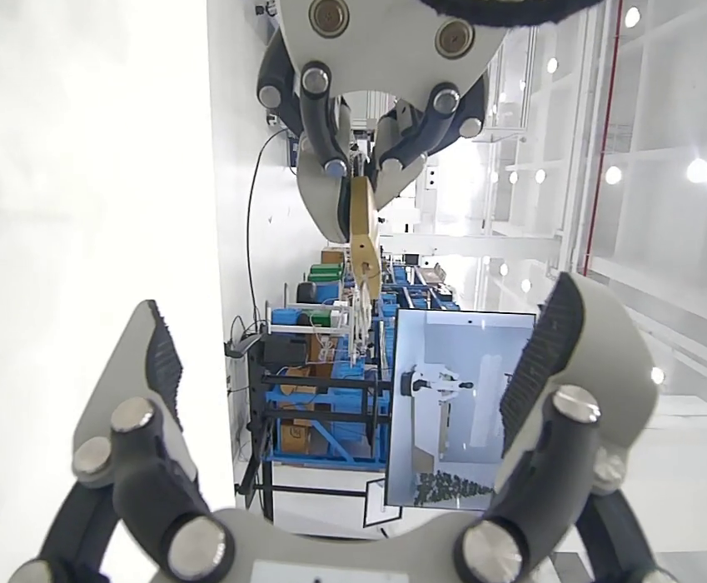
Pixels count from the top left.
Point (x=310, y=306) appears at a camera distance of 3.82 m.
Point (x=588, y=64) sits 4.59 m from the camera.
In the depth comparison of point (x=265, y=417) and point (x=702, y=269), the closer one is point (x=265, y=417).
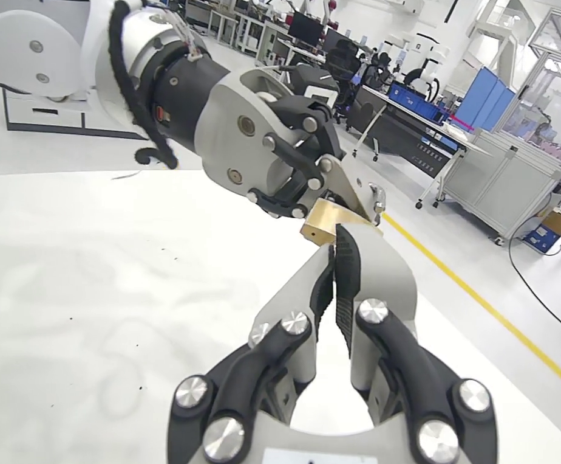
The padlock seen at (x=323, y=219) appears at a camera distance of 0.16 m.
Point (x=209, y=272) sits 0.40 m from the camera.
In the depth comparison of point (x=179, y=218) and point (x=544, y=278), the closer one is point (x=179, y=218).
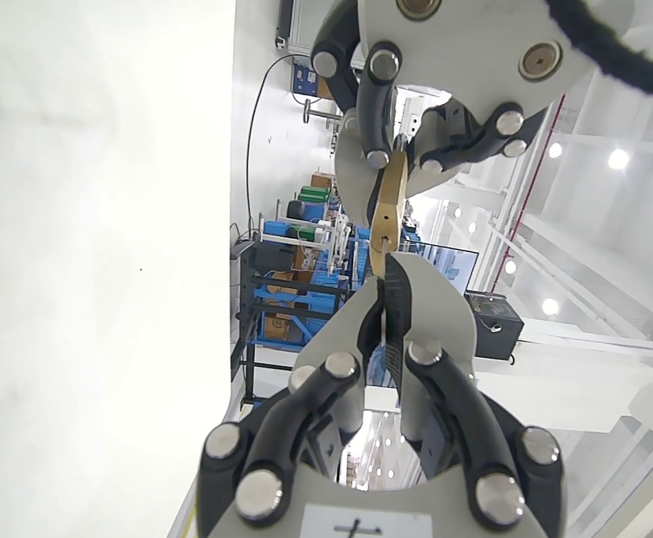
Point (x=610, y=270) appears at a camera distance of 2.98 m.
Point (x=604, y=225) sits 3.14 m from the camera.
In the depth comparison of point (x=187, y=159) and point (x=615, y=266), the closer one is point (x=187, y=159).
